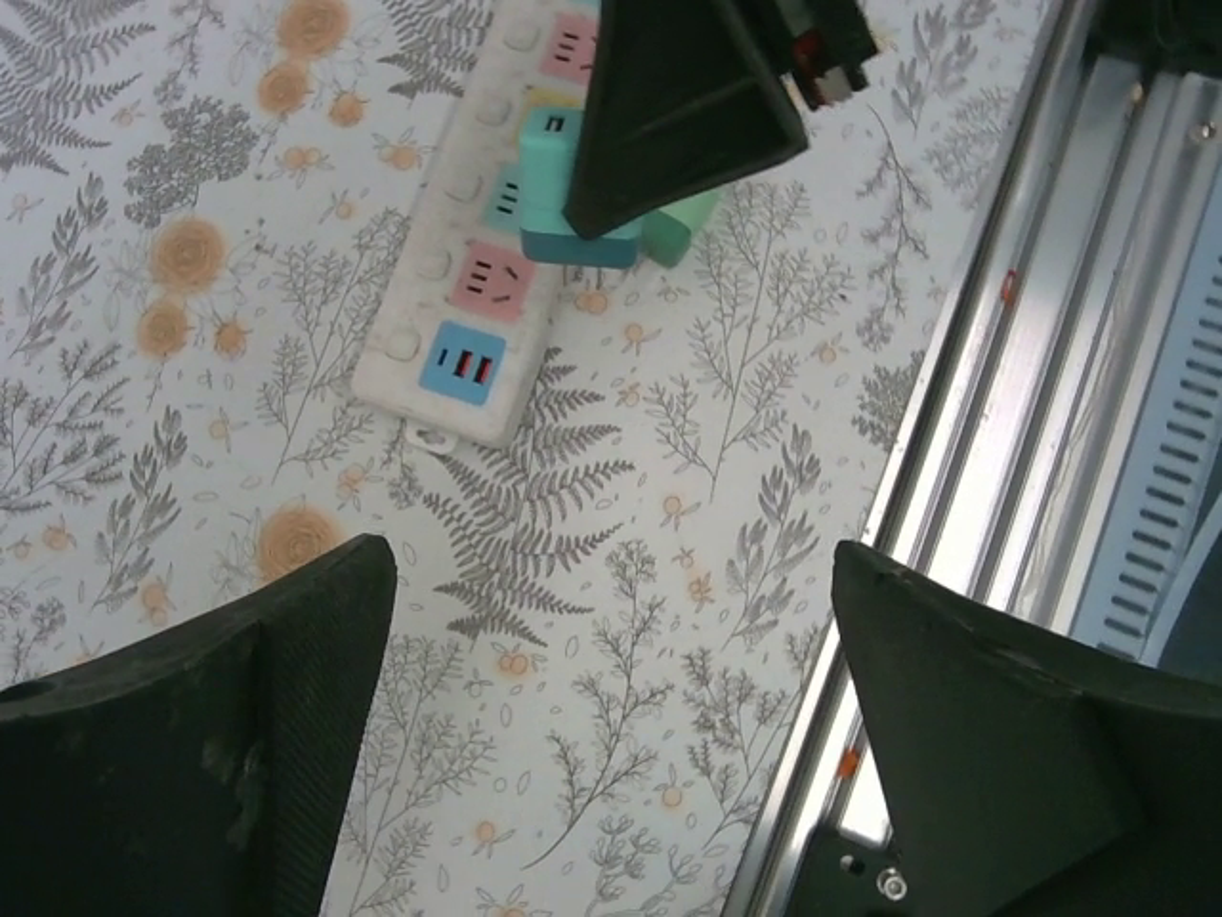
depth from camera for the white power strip 353 millimetres
